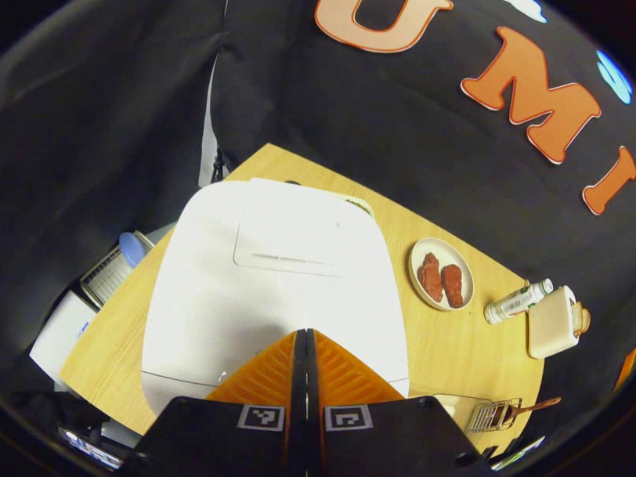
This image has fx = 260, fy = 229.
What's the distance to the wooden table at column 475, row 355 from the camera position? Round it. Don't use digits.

forty-three centimetres

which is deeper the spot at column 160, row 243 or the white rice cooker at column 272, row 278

the spot at column 160, row 243

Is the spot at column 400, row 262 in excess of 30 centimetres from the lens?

yes

